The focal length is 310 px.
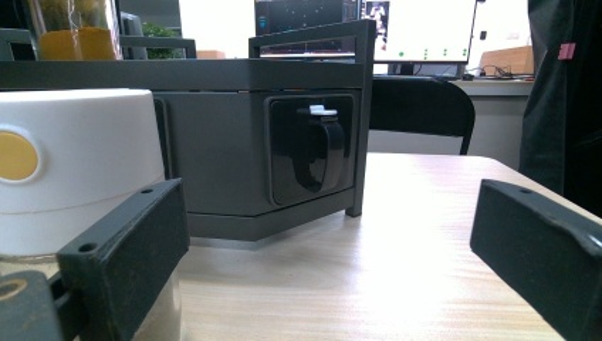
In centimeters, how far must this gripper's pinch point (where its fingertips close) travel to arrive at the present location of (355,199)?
20.3

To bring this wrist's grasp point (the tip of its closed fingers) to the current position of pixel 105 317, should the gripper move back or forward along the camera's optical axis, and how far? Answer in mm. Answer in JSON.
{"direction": "back", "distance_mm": 53}

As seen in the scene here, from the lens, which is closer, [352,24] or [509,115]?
[352,24]

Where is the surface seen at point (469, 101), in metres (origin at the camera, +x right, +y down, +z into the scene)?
(0.460, -0.190, 0.832)

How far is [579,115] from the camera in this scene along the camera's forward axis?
112.7cm

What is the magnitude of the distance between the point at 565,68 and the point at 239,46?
142.40 inches

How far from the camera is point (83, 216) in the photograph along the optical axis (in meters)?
0.11

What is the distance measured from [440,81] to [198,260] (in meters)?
0.83

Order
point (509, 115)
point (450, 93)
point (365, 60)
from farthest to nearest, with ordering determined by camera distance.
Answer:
point (509, 115)
point (450, 93)
point (365, 60)

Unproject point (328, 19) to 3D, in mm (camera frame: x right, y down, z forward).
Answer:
(170, -886, 1787)

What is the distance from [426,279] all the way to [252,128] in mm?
162

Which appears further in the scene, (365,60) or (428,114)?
(428,114)

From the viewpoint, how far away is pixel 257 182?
0.22 meters

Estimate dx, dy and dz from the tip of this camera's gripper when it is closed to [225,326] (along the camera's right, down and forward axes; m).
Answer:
(-0.051, 0.079, 0.062)

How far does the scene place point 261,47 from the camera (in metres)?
0.42

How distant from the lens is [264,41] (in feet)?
1.29

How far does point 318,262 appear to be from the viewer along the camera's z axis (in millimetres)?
237

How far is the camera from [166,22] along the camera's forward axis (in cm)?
415.0

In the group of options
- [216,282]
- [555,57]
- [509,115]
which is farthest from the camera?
[509,115]

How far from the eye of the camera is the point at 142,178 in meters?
0.12

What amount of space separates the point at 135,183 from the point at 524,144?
59.15 inches

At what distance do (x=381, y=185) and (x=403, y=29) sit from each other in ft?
5.16

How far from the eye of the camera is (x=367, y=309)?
18.9 cm

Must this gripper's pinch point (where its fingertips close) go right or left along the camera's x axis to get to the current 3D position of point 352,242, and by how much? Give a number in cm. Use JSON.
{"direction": "right", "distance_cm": 3.7}

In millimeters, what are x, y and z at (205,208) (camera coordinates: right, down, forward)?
(-71, 27, 232)

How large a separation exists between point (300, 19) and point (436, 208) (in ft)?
5.73

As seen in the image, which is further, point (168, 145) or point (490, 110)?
point (490, 110)
